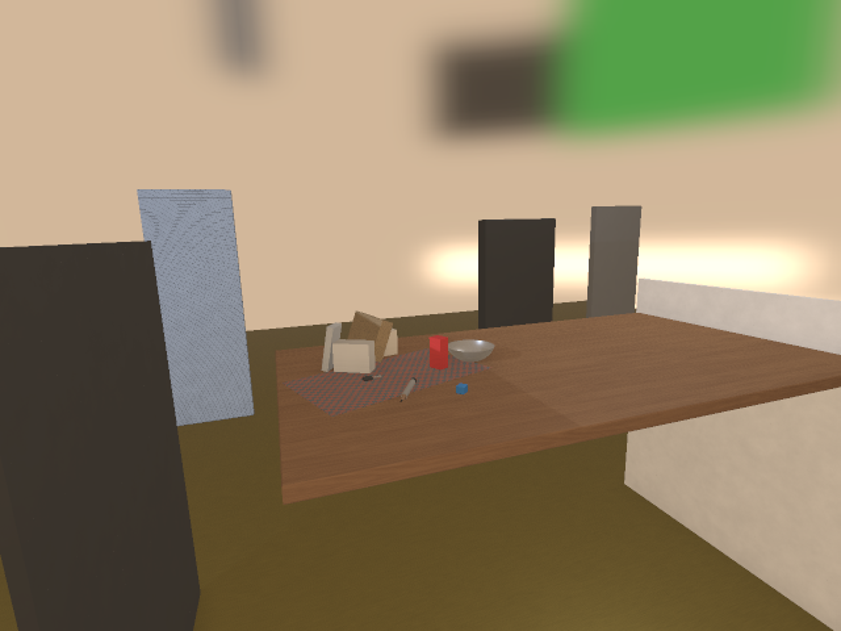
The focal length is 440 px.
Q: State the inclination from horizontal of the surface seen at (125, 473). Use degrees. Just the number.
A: 90
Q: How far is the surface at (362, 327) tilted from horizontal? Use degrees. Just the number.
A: 68
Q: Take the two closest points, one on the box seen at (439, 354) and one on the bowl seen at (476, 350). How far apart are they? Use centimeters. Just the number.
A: 3
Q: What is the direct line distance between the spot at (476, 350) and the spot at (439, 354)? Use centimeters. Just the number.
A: 17
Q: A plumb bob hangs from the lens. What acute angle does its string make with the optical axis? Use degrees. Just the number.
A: 79
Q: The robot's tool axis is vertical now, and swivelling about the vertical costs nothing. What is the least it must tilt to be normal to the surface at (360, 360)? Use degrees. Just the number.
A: 90
